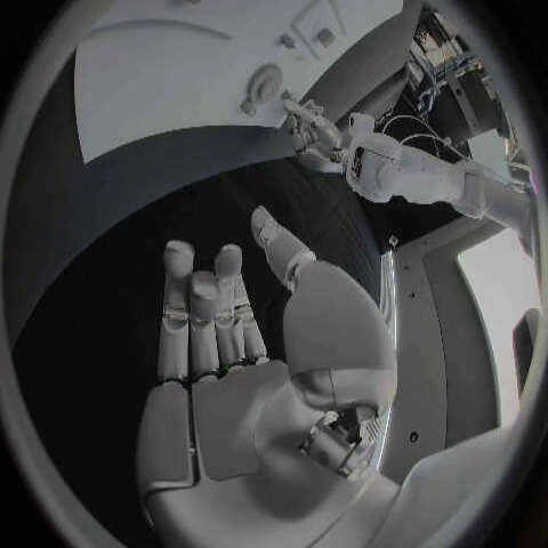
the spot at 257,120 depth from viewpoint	247mm
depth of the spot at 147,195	195mm
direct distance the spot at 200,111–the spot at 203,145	71mm
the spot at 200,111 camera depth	146mm
